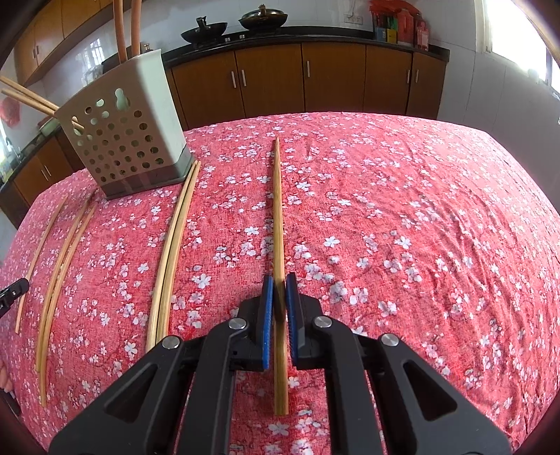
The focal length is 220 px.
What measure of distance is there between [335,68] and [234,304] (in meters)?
1.39

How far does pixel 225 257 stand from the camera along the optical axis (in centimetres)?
14.7

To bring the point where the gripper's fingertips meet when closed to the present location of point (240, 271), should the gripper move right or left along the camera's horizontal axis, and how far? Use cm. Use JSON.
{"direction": "left", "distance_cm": 2.7}

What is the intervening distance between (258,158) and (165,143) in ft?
0.33

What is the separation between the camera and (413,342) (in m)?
0.10

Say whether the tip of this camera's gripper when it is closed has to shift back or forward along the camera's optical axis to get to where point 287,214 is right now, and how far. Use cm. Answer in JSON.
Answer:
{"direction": "forward", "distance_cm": 4.0}

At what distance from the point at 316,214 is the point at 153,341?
0.15 m

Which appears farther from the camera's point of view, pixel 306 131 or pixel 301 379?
pixel 306 131

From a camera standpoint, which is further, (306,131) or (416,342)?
(306,131)

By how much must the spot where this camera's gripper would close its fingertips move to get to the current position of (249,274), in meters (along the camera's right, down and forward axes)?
(-0.021, -0.006, 0.008)

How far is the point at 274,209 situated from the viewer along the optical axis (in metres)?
0.17

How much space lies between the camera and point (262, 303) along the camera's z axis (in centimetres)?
9.2

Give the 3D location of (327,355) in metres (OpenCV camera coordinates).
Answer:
(0.017, 0.045, 0.065)

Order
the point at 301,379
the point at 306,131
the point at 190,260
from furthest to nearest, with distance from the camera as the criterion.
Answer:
the point at 306,131 → the point at 190,260 → the point at 301,379

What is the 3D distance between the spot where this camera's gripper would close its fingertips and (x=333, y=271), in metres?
0.03

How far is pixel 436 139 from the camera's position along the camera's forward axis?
25.2 cm

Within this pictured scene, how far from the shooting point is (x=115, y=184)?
0.664 feet

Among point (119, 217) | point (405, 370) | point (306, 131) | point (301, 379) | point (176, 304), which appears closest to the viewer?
point (405, 370)

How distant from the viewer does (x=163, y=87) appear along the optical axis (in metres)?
0.16

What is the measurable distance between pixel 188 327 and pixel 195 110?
1.35 meters

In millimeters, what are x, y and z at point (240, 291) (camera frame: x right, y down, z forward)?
(-24, 40, 130)

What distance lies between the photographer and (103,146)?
0.16 m

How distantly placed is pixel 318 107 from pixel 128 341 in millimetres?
1444

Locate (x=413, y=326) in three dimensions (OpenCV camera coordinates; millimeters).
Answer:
(80, 59, 102)

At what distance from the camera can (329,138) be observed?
0.25 metres

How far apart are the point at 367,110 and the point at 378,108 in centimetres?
9.2
